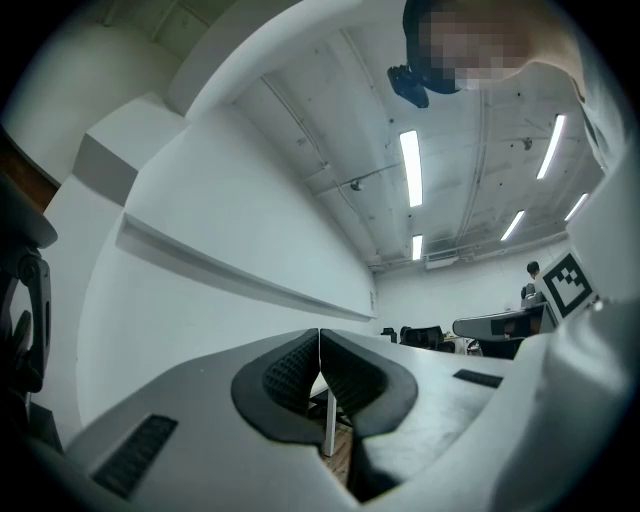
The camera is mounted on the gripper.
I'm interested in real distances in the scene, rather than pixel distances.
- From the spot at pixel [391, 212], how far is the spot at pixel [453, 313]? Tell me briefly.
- approx 12.8 ft
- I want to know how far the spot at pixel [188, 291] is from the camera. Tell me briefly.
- 2.6 ft, roughly.
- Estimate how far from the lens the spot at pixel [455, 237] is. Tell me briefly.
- Roughly 11.9 ft.
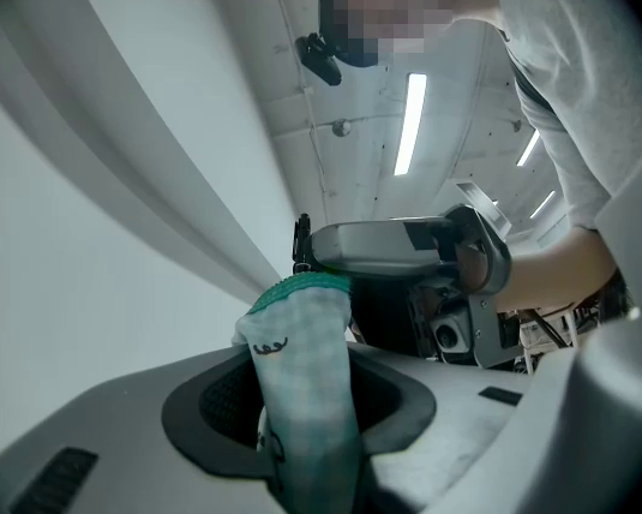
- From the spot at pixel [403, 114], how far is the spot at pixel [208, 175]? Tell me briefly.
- approx 6.8 ft
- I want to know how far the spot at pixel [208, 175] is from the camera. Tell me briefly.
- 1.3 ft, roughly.
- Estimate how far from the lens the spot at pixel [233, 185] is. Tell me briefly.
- Roughly 1.8 ft.
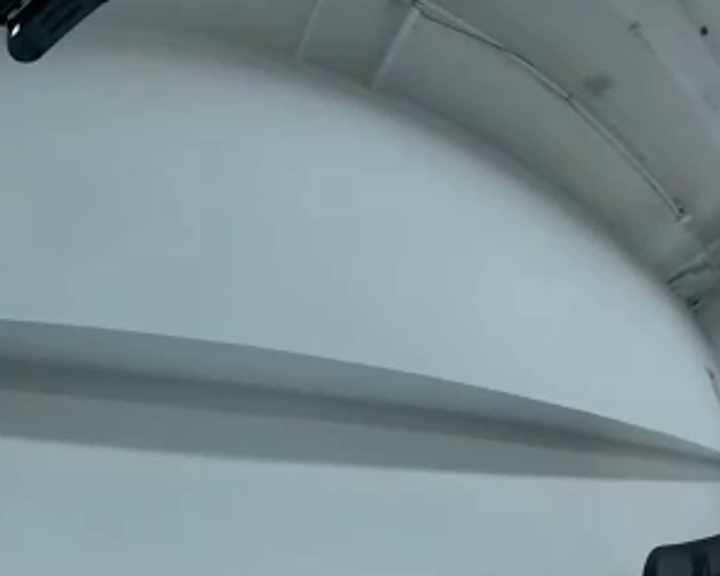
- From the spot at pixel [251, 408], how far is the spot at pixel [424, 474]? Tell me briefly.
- approx 1.4 ft
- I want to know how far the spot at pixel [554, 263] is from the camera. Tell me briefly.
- 5.2 ft, roughly.
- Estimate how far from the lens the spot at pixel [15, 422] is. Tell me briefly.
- Roughly 1.4 ft.
